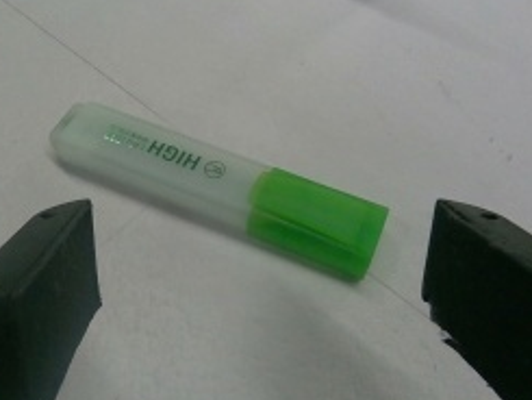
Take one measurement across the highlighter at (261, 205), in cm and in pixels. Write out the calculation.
Actual size ≈ 12.0 cm
Edges: (55, 128), (374, 247)
Size in the image = √((374 - 55)² + (247 - 128)²) = 340 px
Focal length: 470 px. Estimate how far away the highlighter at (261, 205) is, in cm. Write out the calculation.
Depth = focal length × actual size / size in the image = 470 × 12.0 / 340 = 16.6 cm
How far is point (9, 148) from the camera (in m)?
0.19
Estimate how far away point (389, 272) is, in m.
0.15
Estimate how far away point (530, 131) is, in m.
0.17
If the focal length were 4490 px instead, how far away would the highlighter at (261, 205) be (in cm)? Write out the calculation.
Depth = focal length × actual size / size in the image = 4490 × 12.0 / 340 = 158.5 cm
